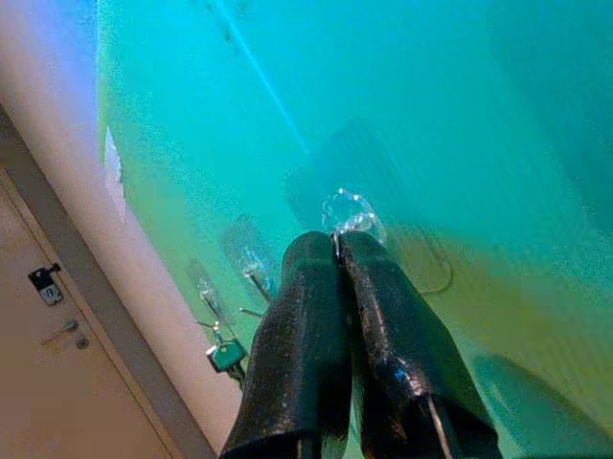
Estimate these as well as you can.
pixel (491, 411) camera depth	0.119 m
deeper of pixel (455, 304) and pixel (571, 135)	pixel (455, 304)
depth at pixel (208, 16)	0.129 m
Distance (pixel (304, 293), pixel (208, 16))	0.106 m
